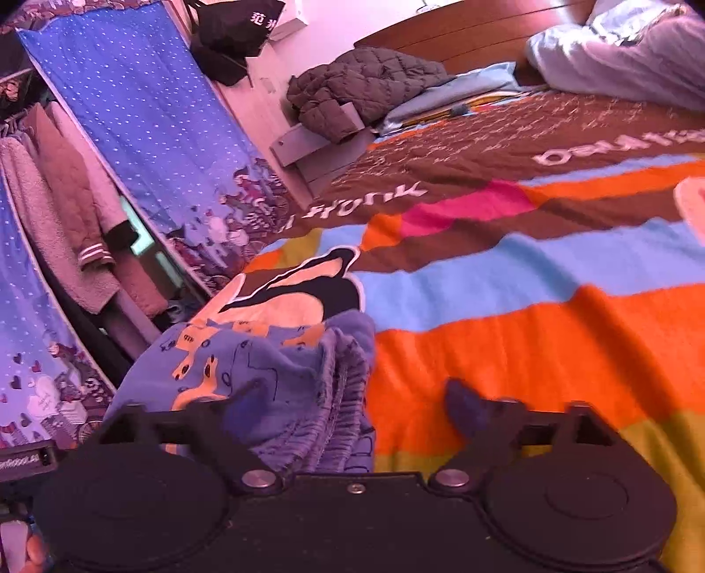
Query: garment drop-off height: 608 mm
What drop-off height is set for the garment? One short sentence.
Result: The garment drop-off height is set to 608 mm.
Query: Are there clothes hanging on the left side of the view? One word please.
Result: Yes
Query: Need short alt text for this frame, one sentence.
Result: A gripper's view of a bed with a colorful striped blanket and a folded purple garment, beside a wardrobe with blue patterned curtains.
Query: How far is the quilted jacket at (x=361, y=92) from where the picture was taken? Reply in plain English.
Result: Approximately 115.4 centimeters.
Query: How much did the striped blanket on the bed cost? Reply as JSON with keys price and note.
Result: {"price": null, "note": "can't tell the price from a photo"}
